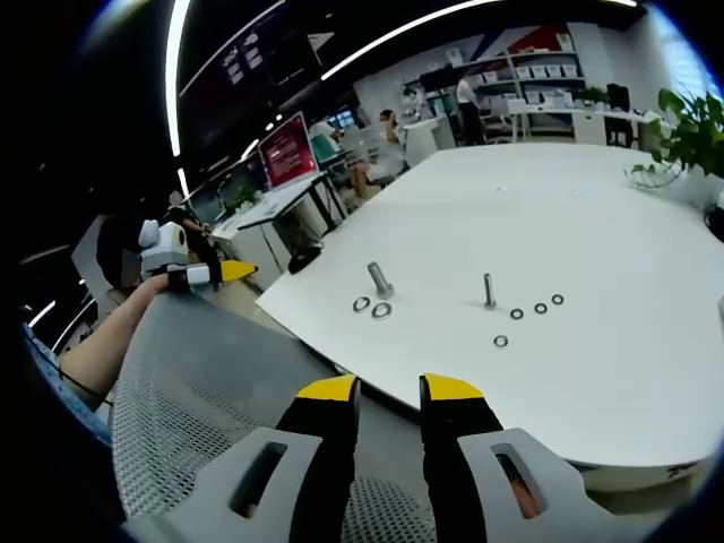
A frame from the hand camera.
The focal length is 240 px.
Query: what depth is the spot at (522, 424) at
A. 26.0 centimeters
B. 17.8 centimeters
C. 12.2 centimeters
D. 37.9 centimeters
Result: B.
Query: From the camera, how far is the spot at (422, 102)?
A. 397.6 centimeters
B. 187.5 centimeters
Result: A.
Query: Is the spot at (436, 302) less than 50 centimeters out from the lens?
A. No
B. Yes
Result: B.
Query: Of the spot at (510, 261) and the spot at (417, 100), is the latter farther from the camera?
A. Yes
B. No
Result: A.
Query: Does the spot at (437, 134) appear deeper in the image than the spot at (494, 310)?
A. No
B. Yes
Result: B.
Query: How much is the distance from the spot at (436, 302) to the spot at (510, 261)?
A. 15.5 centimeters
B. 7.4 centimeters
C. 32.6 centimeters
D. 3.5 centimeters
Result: A.
